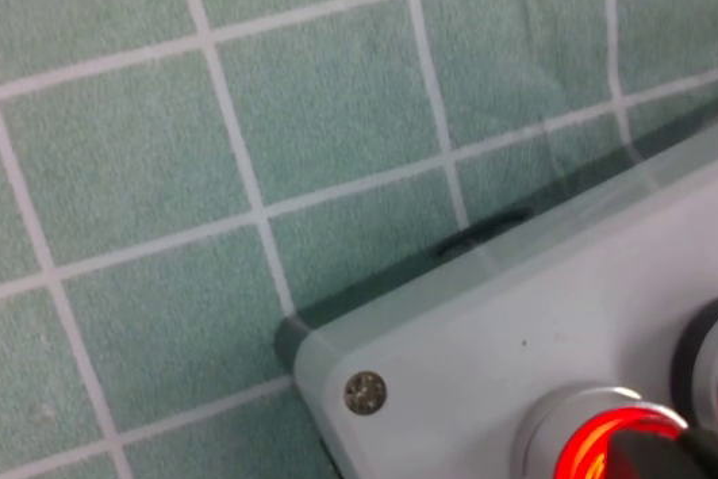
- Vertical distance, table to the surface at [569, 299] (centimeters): 6.4
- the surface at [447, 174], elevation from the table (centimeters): 0.0
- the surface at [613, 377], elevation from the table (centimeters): 6.6
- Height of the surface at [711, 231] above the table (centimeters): 6.6
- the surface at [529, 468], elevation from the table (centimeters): 6.6
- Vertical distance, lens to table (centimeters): 18.5
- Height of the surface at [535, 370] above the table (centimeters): 6.5
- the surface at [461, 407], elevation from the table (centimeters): 6.5
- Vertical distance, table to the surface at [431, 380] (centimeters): 6.5
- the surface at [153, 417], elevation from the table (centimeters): 0.0
